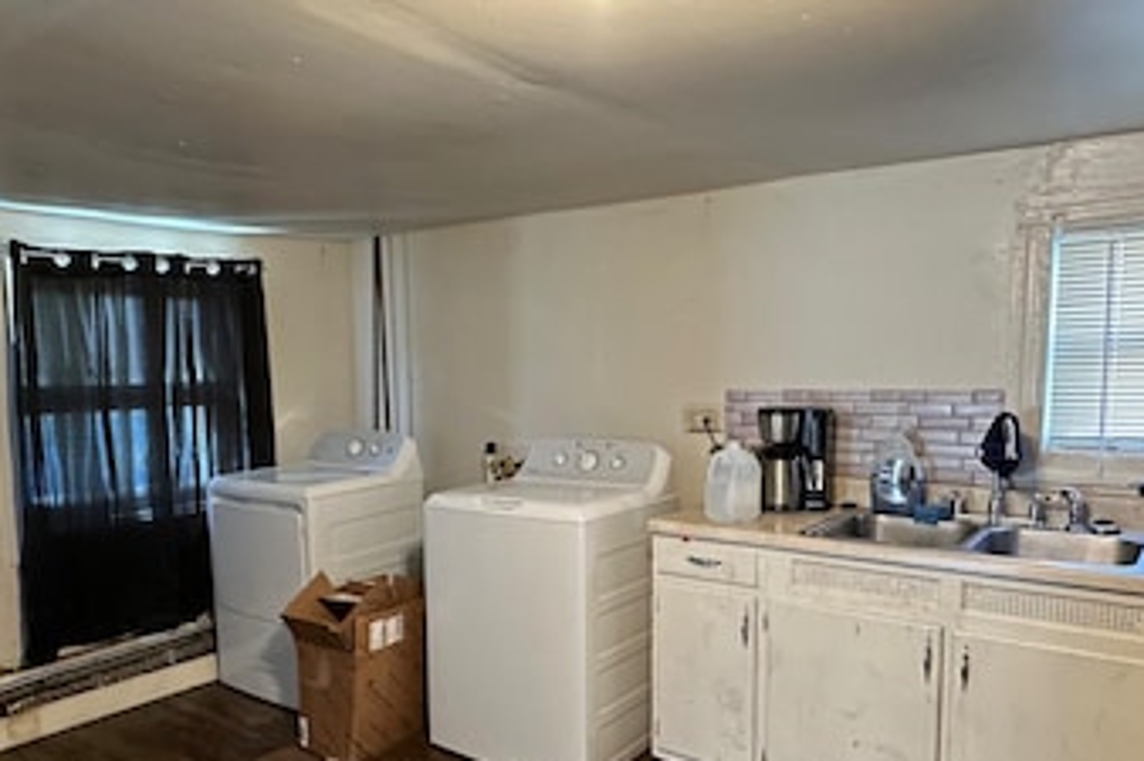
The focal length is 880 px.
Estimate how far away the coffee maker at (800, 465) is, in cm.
312.9
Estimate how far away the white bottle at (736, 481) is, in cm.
300.3
